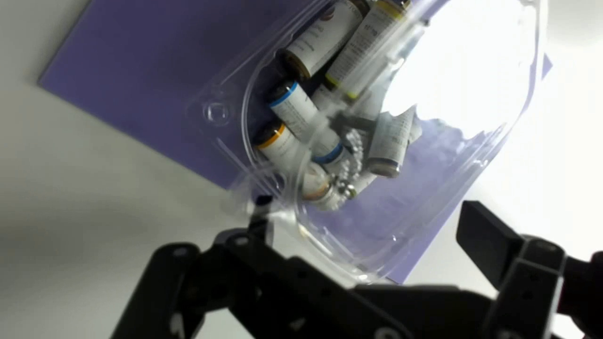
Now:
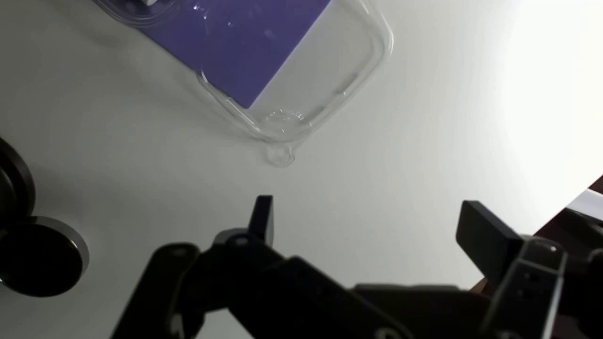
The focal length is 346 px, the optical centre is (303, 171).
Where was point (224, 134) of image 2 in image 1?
hidden
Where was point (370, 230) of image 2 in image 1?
out of view
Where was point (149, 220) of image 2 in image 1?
out of view
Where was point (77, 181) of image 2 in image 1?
out of view
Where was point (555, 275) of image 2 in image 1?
on the gripper
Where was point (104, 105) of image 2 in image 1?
hidden
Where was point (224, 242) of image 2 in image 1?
on the gripper
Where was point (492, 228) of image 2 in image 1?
on the gripper
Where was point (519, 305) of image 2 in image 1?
on the gripper
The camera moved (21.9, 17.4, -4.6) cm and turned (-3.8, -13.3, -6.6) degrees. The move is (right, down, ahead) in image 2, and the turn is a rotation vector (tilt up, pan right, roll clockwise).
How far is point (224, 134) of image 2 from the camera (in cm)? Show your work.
Match in image 1: hidden, so can't triangulate
Depth ~ 37.3 cm
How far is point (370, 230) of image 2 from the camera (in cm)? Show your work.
Match in image 1: out of view, so can't triangulate
Depth ~ 44.1 cm
